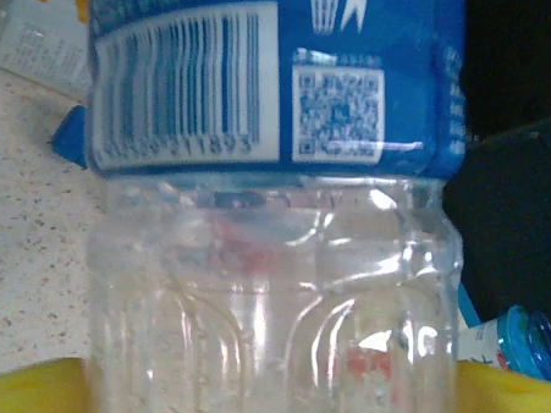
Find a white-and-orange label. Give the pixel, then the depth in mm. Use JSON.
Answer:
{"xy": [37, 29], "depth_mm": 236}

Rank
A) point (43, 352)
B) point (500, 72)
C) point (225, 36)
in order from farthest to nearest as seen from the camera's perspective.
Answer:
point (43, 352)
point (500, 72)
point (225, 36)

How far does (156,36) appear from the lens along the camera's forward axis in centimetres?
6.4

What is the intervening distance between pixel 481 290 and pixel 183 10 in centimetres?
69.6

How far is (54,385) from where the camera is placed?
3.08 inches

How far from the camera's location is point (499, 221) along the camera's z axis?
649mm

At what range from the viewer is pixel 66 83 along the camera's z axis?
10.35 inches

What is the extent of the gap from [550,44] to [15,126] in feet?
0.86

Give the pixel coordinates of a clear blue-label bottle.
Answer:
[269,286]

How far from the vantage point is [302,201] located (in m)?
0.07

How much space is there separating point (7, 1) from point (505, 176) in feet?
1.96

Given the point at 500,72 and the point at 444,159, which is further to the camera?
the point at 500,72

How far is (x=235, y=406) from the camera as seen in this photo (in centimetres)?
7.1

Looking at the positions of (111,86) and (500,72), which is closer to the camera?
(111,86)

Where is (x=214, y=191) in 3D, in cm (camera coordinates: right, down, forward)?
(-0.9, -0.2, 6.6)

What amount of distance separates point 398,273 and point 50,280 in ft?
0.73

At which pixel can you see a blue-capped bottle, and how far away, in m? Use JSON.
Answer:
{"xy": [513, 347], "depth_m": 0.422}

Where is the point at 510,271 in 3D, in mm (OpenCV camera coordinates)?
(315, 88, 649)

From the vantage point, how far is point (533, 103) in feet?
0.39

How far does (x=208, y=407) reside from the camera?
0.233 ft
